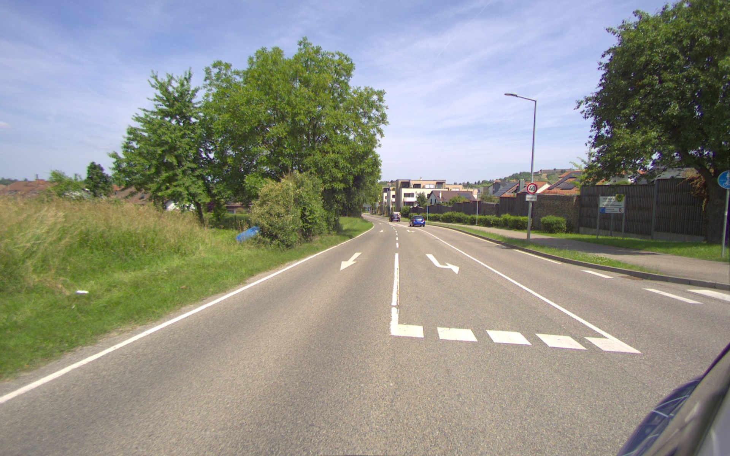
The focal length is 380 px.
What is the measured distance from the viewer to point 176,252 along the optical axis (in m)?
9.54

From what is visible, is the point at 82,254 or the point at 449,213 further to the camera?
the point at 449,213

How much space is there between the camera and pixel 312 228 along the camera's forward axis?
1878 cm

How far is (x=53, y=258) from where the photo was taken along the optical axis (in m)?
6.35

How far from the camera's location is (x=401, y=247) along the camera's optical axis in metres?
17.6

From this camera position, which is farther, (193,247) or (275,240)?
(275,240)

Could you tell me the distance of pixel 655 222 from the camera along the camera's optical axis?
74.9 ft

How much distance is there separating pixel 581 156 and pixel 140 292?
108ft

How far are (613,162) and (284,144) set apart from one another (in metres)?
15.5

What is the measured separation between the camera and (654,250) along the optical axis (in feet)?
49.5

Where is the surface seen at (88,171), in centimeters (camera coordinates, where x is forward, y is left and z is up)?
(2366, 1704, 315)

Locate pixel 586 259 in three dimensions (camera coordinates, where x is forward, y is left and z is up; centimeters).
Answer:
(1278, -764, -118)

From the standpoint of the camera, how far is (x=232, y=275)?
8228 mm

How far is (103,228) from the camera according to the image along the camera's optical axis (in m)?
7.68

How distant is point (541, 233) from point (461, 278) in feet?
70.0

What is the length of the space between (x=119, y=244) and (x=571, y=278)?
10495mm

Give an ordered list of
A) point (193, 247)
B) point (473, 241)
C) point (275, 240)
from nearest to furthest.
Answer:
point (193, 247), point (275, 240), point (473, 241)

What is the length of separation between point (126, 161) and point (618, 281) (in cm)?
2485

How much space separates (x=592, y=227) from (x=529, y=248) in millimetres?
14009

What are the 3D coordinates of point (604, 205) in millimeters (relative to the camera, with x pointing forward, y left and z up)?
(21865, -14157, 1014)

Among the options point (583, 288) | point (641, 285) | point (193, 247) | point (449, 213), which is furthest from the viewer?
point (449, 213)

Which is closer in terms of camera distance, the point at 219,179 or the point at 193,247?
the point at 193,247

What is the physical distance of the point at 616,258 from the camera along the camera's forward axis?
40.4 feet
